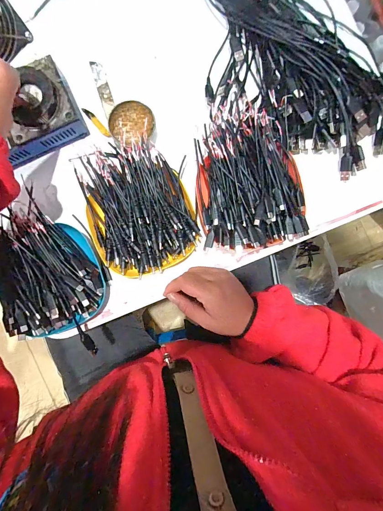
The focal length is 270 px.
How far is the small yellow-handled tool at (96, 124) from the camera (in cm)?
38.9
